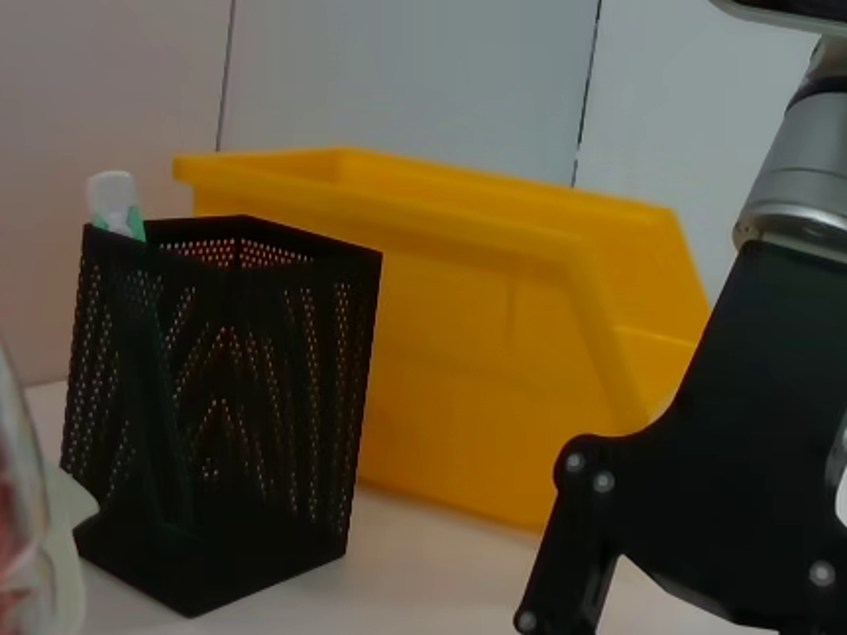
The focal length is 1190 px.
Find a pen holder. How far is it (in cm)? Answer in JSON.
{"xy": [215, 402], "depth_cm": 36.6}
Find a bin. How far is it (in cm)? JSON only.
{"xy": [519, 335], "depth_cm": 45.6}
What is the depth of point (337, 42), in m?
0.699
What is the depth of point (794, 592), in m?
0.260
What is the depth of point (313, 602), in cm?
39.3
